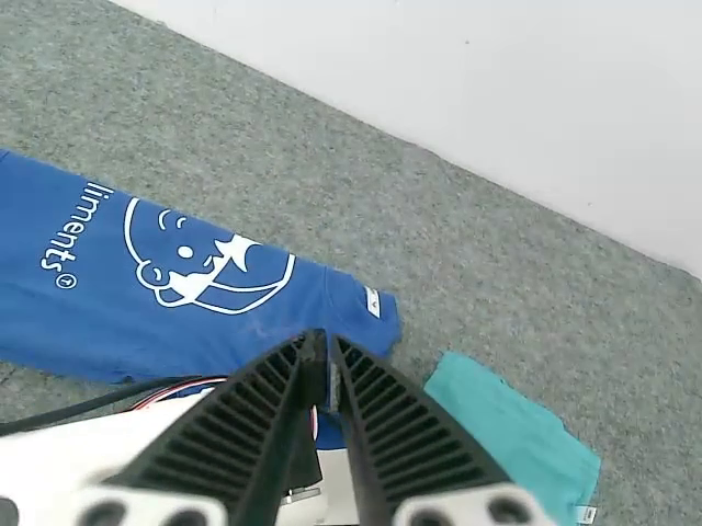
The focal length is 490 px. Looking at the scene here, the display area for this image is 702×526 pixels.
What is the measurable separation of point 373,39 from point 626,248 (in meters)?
0.398

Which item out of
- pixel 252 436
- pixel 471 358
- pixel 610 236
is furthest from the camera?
pixel 610 236

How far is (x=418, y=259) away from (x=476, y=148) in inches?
6.45

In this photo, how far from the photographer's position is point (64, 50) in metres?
0.456

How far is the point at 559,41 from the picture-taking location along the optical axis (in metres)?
0.447

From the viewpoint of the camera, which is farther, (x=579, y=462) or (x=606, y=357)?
(x=606, y=357)

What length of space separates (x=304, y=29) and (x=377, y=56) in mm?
77

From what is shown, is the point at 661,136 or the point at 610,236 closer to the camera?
the point at 661,136

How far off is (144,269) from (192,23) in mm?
289

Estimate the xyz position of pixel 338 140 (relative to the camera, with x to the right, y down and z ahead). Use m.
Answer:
(-0.025, -0.131, 0.528)

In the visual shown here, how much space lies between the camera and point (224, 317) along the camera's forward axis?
1.239 ft

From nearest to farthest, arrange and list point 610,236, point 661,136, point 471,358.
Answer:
point 471,358 < point 661,136 < point 610,236

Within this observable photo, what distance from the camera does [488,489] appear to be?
0.076m

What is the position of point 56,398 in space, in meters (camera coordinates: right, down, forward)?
(-0.195, 0.086, 0.317)

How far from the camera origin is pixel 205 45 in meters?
0.528

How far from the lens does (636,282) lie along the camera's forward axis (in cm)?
59.2

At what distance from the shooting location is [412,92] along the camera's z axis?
0.520 meters

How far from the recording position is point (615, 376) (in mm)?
504

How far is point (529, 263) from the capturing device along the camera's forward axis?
54.1cm

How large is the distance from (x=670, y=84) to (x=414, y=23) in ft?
0.800

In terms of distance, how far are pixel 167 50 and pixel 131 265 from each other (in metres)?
0.254

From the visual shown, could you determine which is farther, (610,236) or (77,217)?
(610,236)

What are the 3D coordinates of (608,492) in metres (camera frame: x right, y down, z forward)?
(0.215, 0.200, 0.433)
